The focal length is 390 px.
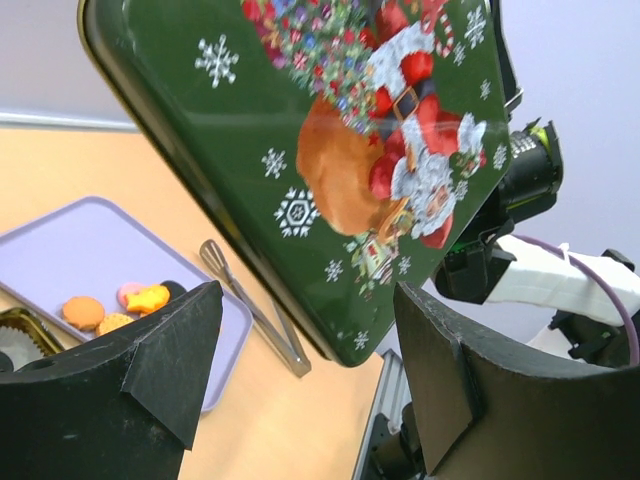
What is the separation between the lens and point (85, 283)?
467 millimetres

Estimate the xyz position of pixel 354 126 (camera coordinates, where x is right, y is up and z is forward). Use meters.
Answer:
(0.012, 0.044, 0.143)

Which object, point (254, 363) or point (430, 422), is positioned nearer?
point (430, 422)

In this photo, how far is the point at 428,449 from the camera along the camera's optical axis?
10.9cm

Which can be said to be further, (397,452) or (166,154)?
(397,452)

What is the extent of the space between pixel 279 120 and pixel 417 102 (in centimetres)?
7.1

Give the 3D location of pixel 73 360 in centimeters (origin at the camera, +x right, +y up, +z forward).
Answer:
(-4.9, -2.3, 7.7)

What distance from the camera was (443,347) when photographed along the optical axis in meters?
0.09

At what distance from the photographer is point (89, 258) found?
1.625ft

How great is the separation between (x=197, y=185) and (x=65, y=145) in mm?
638

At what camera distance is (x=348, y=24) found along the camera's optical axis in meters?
0.13

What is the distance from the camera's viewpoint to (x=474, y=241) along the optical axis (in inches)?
13.26

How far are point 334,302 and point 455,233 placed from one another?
0.290 ft

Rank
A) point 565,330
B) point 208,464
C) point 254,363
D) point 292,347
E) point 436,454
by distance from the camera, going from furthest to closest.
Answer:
point 292,347, point 254,363, point 565,330, point 208,464, point 436,454

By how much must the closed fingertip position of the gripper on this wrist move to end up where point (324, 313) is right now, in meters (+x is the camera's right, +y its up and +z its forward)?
(0.006, -0.011, 0.007)

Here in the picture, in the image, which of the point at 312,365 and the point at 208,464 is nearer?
the point at 208,464

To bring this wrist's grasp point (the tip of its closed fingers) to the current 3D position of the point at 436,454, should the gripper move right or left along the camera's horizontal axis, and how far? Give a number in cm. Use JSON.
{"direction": "right", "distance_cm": 3.6}

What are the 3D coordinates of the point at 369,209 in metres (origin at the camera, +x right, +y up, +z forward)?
(0.019, 0.015, 0.158)

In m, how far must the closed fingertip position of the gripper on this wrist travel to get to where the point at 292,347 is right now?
0.53

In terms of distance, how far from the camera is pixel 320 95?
130mm

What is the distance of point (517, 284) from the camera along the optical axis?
14.92 inches

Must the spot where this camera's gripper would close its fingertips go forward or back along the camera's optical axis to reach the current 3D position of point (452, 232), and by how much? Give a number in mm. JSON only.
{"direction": "forward", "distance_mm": 56}

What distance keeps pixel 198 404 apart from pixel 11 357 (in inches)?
13.29

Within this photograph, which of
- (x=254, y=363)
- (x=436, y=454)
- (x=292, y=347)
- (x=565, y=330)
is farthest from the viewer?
(x=292, y=347)

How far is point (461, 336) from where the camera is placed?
89 millimetres

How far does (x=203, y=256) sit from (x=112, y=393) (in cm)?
61.4

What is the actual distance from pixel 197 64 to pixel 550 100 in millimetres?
748
